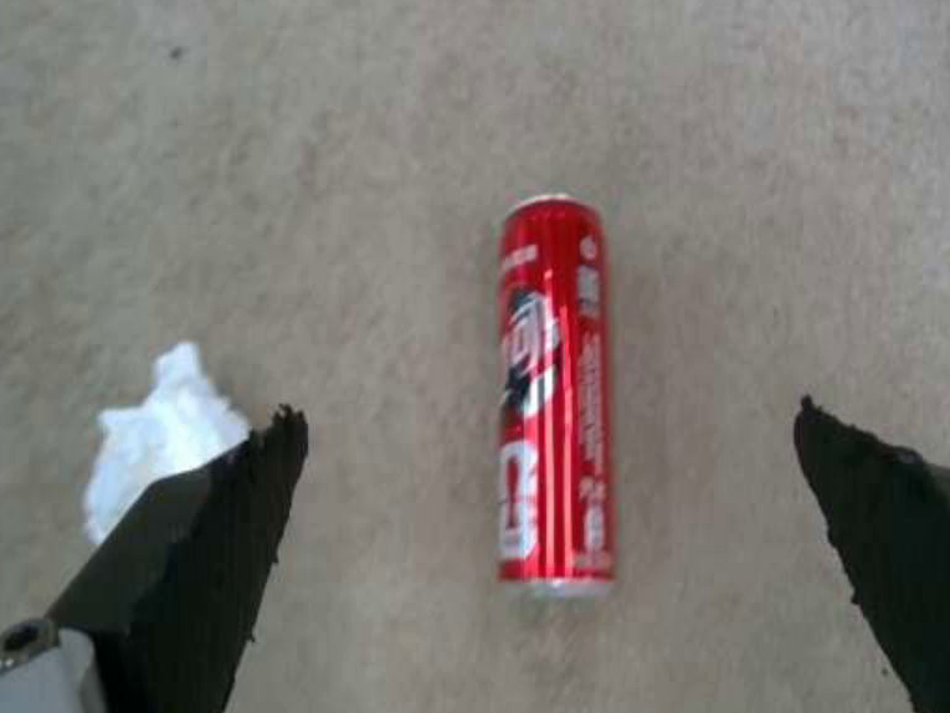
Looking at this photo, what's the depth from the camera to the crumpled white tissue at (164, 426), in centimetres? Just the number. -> 33.4
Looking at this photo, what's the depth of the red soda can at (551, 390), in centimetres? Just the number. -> 28.6
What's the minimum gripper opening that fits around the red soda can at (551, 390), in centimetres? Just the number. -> 5.1
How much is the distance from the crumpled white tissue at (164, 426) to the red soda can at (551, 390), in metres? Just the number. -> 0.218
